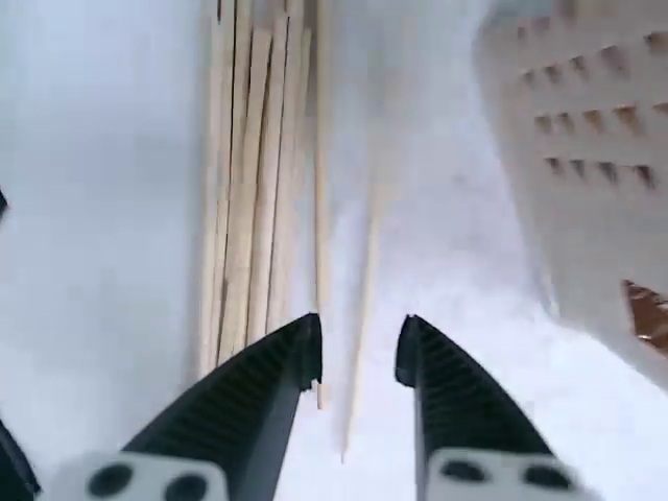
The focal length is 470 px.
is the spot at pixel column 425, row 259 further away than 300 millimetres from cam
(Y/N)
N
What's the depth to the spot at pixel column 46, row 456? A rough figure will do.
216 millimetres
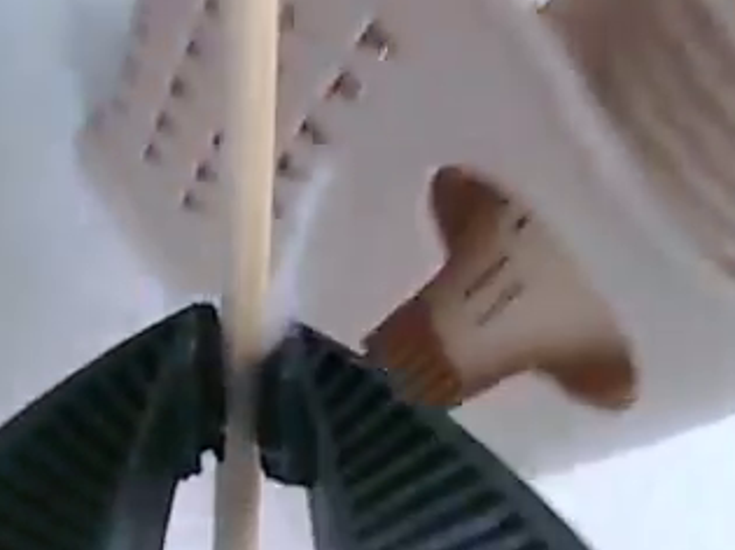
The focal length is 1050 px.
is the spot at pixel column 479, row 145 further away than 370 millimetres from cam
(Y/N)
N
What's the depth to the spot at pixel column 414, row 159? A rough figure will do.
175 millimetres
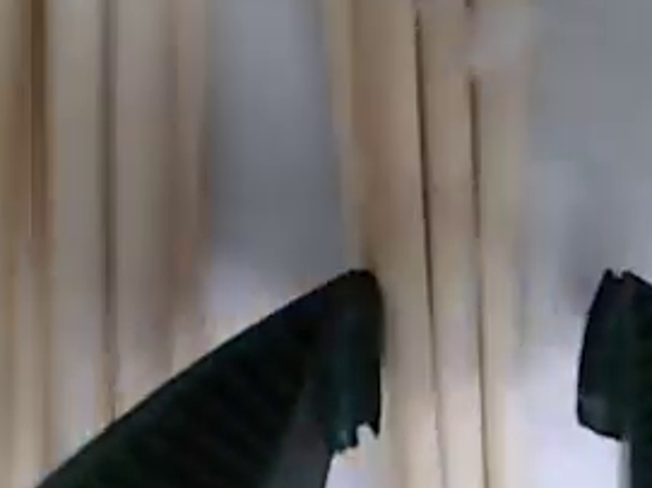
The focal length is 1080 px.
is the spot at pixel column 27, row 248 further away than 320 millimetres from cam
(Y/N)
N
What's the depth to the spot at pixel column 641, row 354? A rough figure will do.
111 millimetres
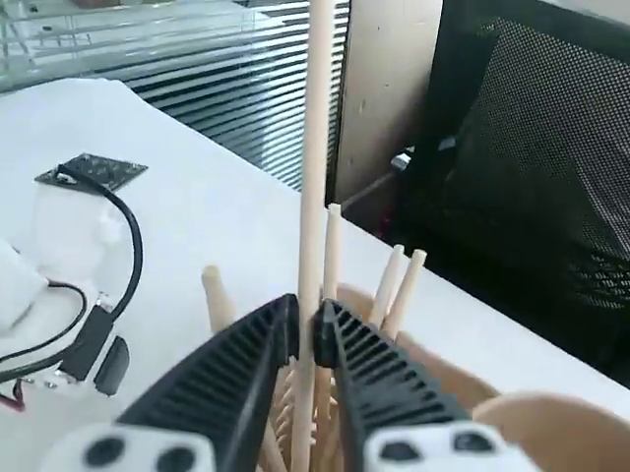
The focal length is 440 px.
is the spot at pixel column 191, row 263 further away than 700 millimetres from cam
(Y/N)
N
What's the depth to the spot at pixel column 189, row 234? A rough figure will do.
397 millimetres
